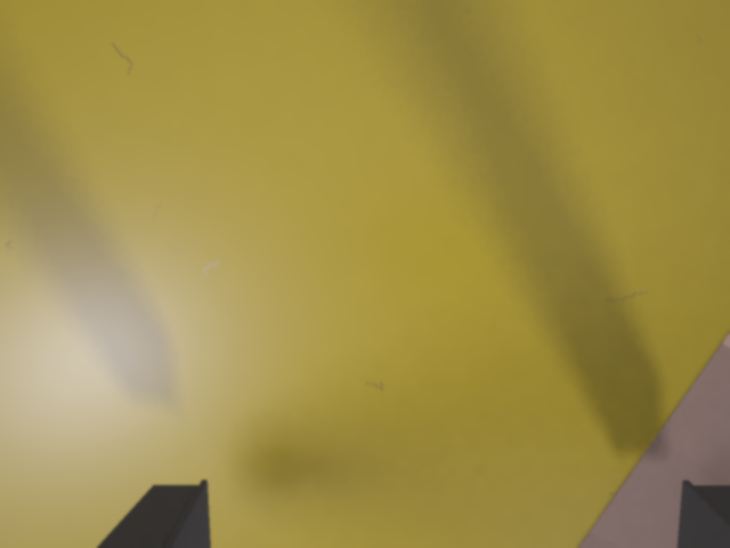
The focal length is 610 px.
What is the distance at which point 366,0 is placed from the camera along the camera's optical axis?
0.098 meters

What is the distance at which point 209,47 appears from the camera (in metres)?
0.100

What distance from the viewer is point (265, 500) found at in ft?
0.338

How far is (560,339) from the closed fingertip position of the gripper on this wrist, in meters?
0.033

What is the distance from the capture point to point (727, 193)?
9.4 cm

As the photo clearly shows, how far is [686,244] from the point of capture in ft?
0.313

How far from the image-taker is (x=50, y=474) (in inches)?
4.17

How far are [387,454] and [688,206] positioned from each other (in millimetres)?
62

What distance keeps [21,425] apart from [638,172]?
0.364 feet

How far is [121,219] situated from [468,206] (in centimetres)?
5.8

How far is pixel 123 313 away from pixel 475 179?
6.3 centimetres

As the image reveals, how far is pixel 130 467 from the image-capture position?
0.343ft

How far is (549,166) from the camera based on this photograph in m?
0.096

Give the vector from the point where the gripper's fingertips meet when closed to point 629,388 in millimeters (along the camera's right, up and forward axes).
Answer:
(31, 17, 8)

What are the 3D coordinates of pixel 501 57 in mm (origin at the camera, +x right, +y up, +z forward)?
(21, 34, 96)

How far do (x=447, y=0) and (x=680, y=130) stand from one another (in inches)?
1.63

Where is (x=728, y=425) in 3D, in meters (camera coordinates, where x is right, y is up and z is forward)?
(0.057, -0.024, 0.096)

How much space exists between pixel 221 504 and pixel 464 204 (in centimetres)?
6.4

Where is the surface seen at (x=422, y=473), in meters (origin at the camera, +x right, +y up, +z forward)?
(0.009, -0.033, 0.100)

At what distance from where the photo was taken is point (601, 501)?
9.8 cm
